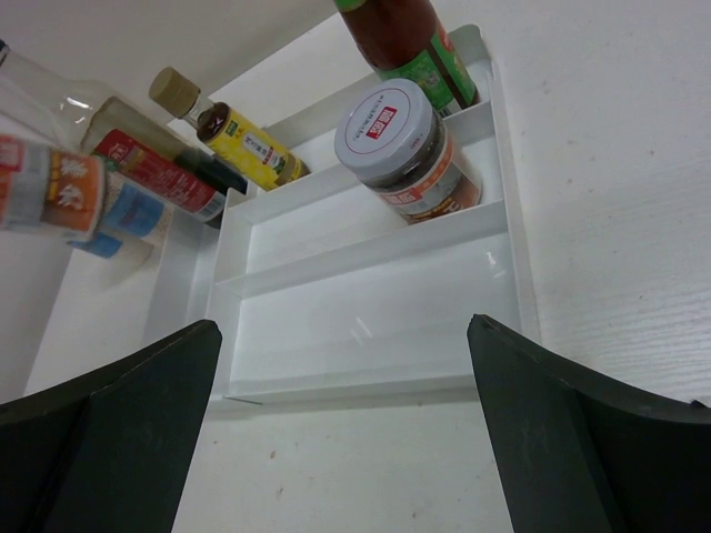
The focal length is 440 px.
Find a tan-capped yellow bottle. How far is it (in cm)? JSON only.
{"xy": [264, 161], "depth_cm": 37.7}
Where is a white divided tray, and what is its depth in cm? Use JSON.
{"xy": [334, 299], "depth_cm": 34.8}
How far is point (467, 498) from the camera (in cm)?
24.1
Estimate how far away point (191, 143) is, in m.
0.42
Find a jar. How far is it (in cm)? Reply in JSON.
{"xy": [393, 141], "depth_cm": 23.8}
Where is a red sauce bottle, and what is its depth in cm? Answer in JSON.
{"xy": [401, 38], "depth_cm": 26.3}
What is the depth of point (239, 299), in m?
0.41
